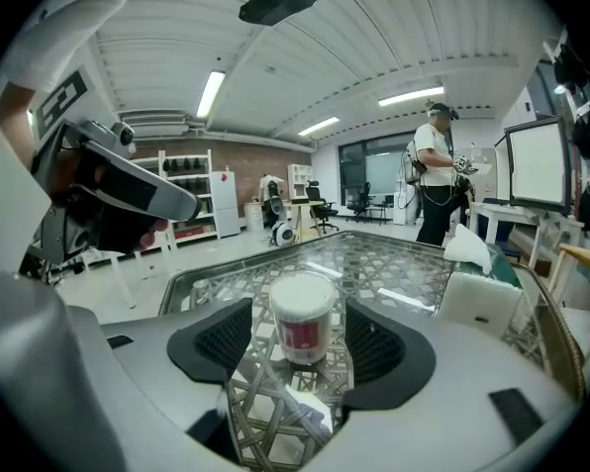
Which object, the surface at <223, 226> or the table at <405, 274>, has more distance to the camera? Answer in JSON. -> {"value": "surface at <223, 226>"}
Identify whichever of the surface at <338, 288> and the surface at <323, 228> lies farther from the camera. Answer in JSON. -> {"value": "surface at <323, 228>"}
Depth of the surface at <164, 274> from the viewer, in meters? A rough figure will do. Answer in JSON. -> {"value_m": 1.5}
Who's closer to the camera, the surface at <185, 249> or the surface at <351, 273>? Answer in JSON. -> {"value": "surface at <351, 273>"}
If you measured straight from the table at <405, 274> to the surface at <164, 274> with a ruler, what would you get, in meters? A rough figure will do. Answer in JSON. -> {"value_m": 2.3}
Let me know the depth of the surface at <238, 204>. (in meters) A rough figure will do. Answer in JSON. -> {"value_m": 3.8}
